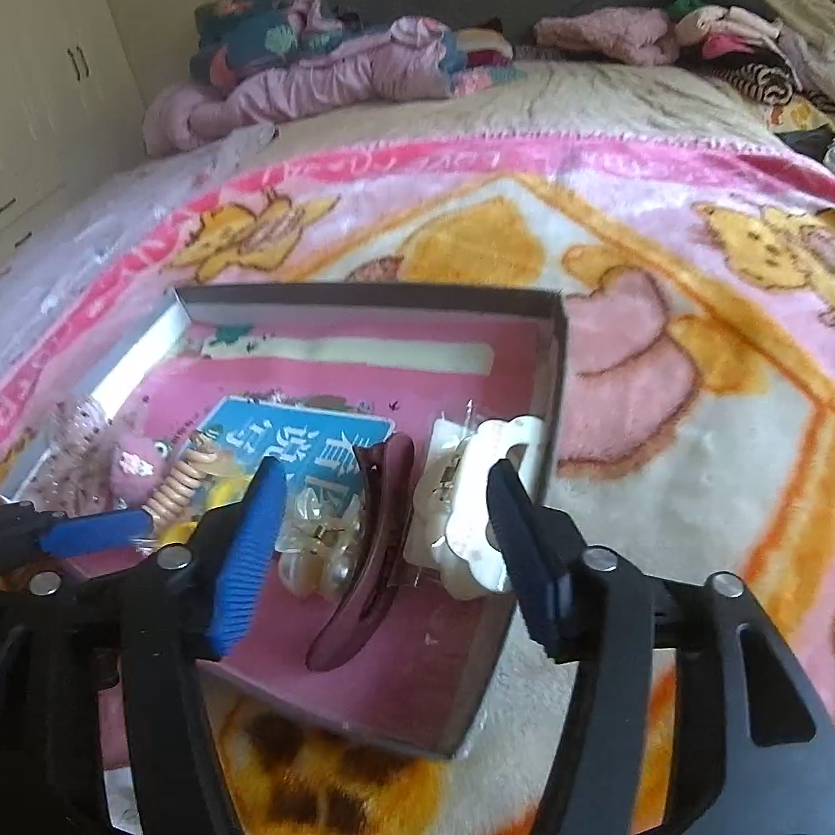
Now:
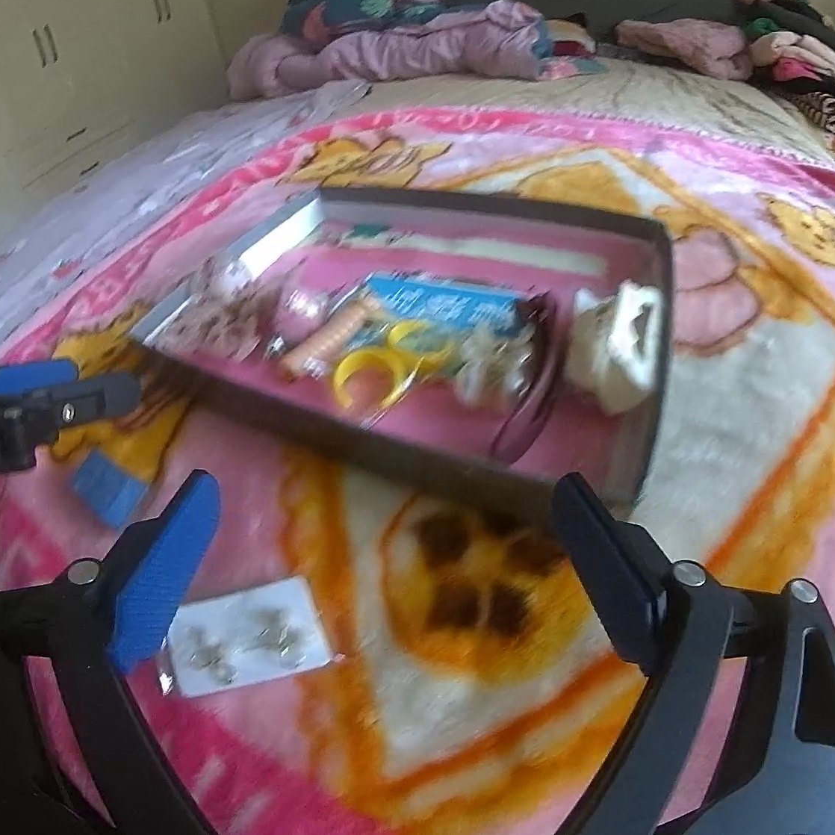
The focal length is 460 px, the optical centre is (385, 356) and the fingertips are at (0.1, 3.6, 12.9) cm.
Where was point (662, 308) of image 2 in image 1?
[539, 447]
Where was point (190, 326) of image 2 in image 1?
[47, 483]
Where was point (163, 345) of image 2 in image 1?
[25, 507]
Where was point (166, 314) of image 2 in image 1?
[29, 467]
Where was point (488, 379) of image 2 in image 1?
[311, 566]
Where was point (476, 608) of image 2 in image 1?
[313, 808]
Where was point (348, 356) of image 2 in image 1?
[173, 531]
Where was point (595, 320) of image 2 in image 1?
[441, 483]
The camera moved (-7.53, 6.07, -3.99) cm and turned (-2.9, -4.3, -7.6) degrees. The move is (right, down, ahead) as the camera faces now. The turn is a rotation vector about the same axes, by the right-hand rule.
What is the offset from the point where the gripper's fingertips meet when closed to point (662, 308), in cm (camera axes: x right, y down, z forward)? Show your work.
In image 1: (539, 447)
Lens distortion: too large to triangulate
Depth by eye ≈ 20.7 cm
Right of the camera ≈ 14.4 cm
Down from the camera ≈ -2.5 cm
From the fingertips = (right, down, depth) − fingertips = (14.4, -2.5, 20.7) − (0.1, 3.6, 12.9) = (14.3, -6.1, 7.8) cm
Is that point where the fingertips would close? no
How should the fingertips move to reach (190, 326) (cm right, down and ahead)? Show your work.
In image 1: (47, 483)
Lens distortion: too large to triangulate
Depth by eye ≈ 28.3 cm
Right of the camera ≈ -12.9 cm
Down from the camera ≈ -2.0 cm
From the fingertips = (right, down, depth) − fingertips = (-12.9, -2.0, 28.3) − (0.1, 3.6, 12.9) = (-13.0, -5.6, 15.4) cm
Is that point where the fingertips would close? no
